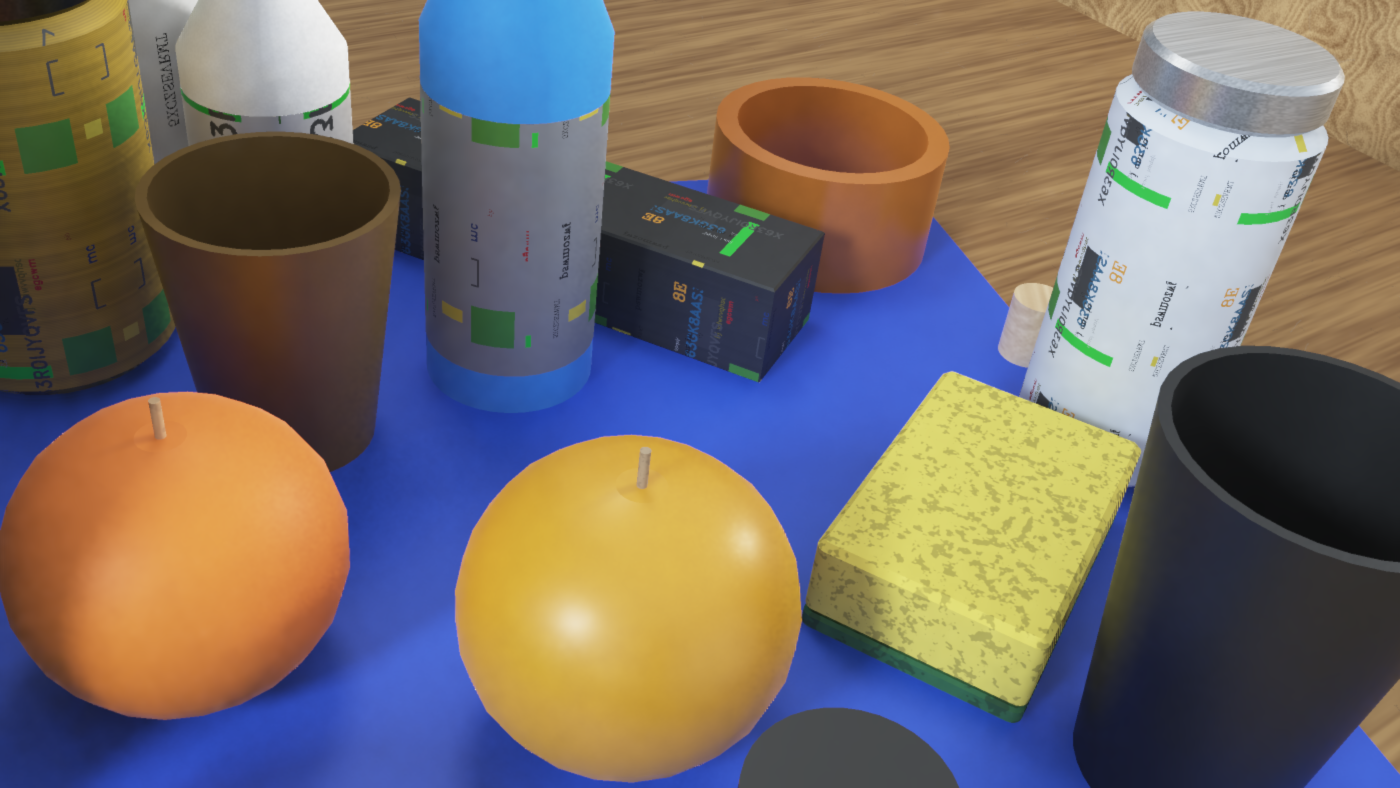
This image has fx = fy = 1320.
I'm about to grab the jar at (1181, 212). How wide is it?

~5.8 centimeters

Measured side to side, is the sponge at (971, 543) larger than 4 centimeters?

Yes

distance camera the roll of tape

~49.0 centimeters

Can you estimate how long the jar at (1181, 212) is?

~12.8 centimeters

